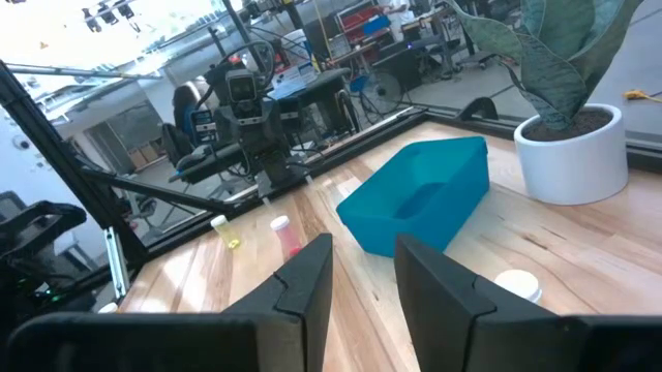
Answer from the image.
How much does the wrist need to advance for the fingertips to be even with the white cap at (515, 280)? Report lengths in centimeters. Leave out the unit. 9.4
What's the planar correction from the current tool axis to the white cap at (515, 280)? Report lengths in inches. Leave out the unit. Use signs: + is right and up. +4.5, -3.3
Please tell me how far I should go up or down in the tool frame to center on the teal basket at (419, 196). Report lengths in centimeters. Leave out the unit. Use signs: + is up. -12.7
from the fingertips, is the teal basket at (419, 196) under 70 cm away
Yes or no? yes
